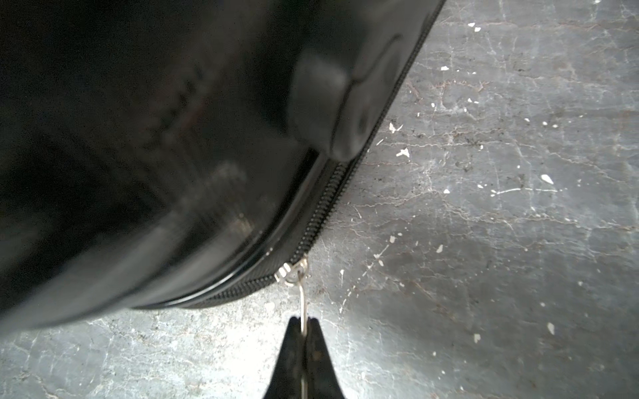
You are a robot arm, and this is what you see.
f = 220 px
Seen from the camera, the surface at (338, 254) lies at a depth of 185 mm.
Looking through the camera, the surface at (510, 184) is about 182 mm away.
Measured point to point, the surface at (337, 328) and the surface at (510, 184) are 176 mm apart.
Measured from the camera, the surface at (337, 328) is 174 mm away.
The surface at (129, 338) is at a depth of 191 mm.
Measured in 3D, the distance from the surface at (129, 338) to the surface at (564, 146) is 393 mm.
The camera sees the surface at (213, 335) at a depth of 184 mm.
